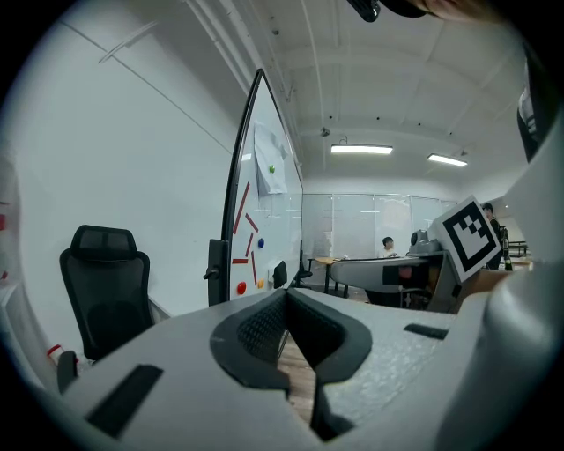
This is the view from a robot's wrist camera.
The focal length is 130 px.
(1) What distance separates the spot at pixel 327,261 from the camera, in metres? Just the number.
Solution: 2.641
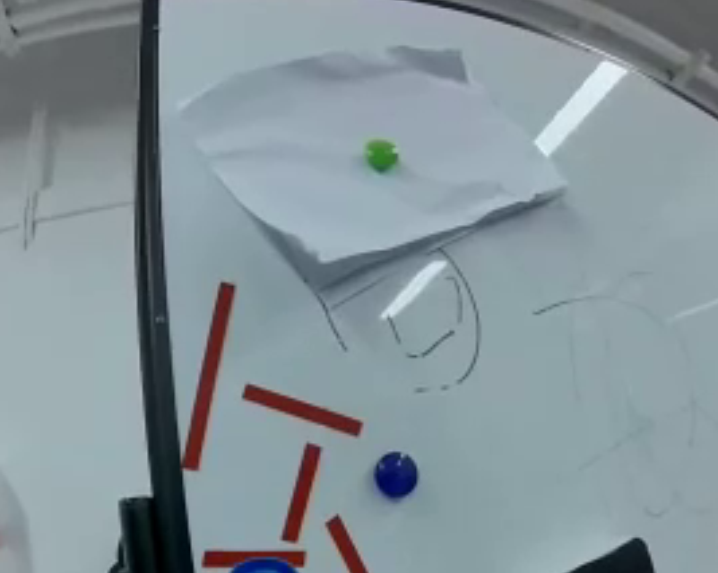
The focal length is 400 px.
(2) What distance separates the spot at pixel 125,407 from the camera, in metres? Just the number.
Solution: 1.019
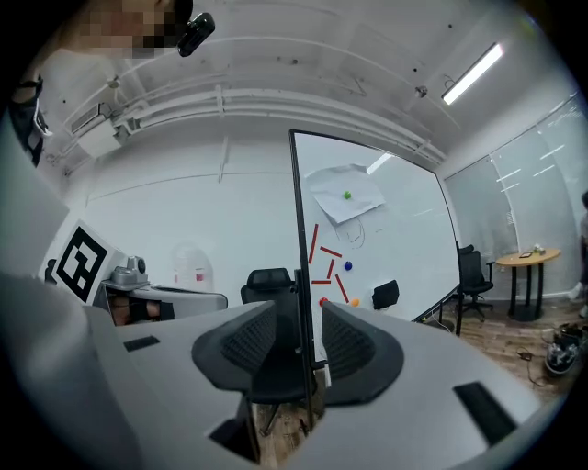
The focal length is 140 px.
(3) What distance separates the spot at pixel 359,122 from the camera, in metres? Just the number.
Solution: 1.429
